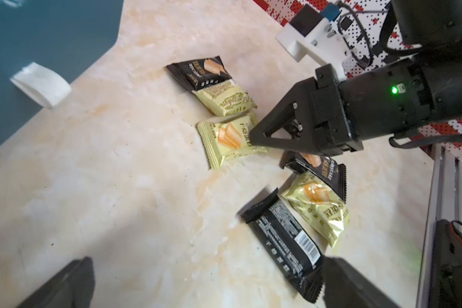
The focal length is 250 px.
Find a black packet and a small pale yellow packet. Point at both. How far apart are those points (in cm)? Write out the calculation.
Black packet: pixel (291, 248), depth ≈ 23.1 cm
Small pale yellow packet: pixel (311, 197), depth ≈ 26.3 cm
Offset across the image ≈ 4.8 cm
Depth offset = 26.3 − 23.1 = 3.2 cm
Total distance = √(offset across the image² + depth offset²) = √(4.8² + 3.2²) = 5.8 cm
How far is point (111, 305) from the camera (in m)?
0.171
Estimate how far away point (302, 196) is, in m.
0.263
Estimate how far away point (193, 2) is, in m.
0.453
